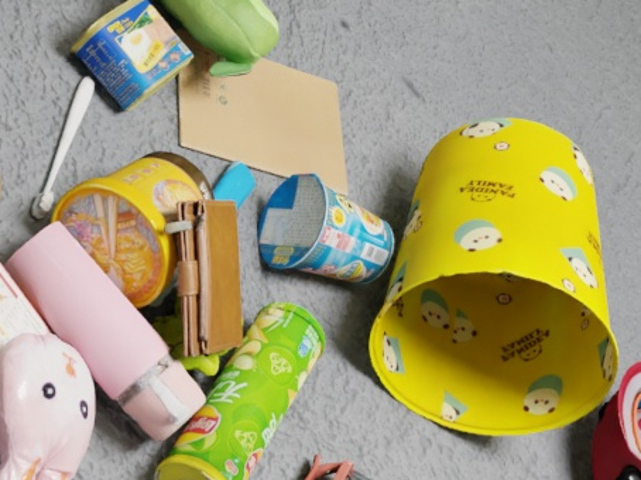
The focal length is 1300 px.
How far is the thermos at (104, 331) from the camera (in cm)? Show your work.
Opposite edges: (29, 239), (183, 424)
Actual size across the line of sight ≈ 20.1 cm
Apparent size = √((183 - 29)² + (424 - 239)²) = 241 px
Distance from the camera = focal length · actual size / apparent size = 1300 · 20.1 / 241 = 108.4 cm
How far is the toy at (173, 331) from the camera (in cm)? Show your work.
Opposite edges: (153, 310), (218, 374)
Actual size across the line of sight ≈ 8.2 cm
Apparent size = √((218 - 153)² + (374 - 310)²) = 91 px
Distance from the camera = focal length · actual size / apparent size = 1300 · 8.2 / 91 = 117.1 cm
